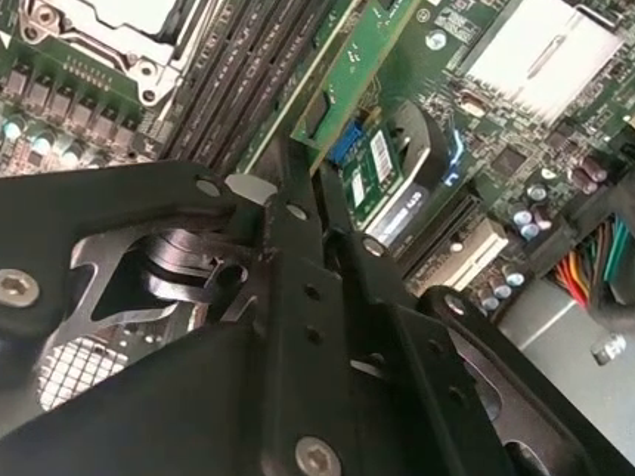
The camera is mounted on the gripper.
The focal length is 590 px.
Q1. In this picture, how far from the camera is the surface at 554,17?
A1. 8.9 in

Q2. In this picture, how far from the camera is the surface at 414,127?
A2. 8.4 in

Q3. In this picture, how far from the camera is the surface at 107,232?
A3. 3.6 in

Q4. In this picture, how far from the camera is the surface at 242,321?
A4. 3.7 in

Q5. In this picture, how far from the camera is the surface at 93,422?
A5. 2.6 in

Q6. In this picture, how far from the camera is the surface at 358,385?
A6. 3.8 in

